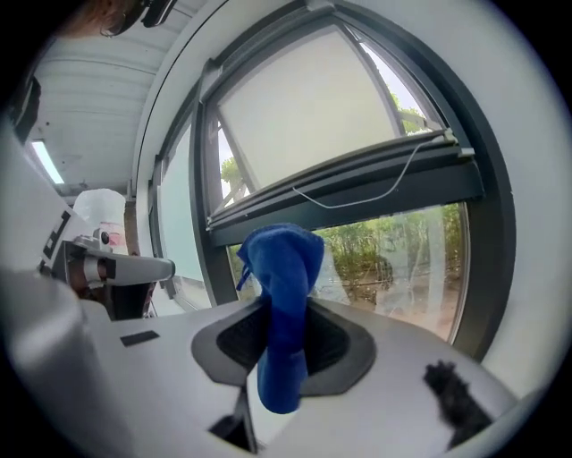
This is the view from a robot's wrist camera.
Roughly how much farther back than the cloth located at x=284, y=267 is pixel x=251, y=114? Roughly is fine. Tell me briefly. That's about 498 mm.
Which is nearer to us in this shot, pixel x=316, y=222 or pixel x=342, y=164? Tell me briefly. That's pixel x=342, y=164.
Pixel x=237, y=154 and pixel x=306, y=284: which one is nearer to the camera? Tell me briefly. Pixel x=306, y=284, it seems.
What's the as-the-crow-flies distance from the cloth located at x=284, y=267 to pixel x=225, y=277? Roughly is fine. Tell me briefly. Looks like 623 mm.
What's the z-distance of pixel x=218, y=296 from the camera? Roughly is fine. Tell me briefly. Maybe 550 mm.
